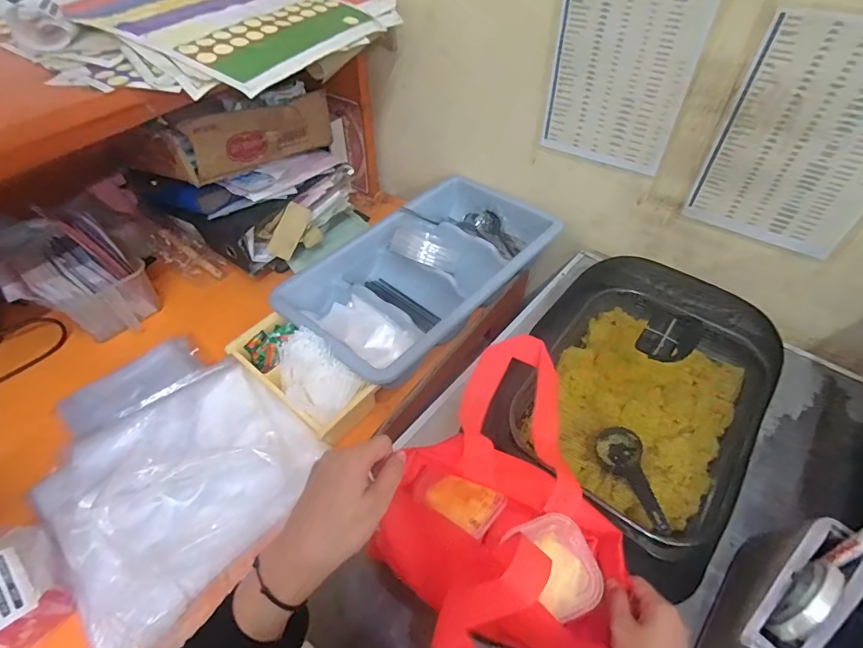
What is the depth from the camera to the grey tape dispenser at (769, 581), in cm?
44.3
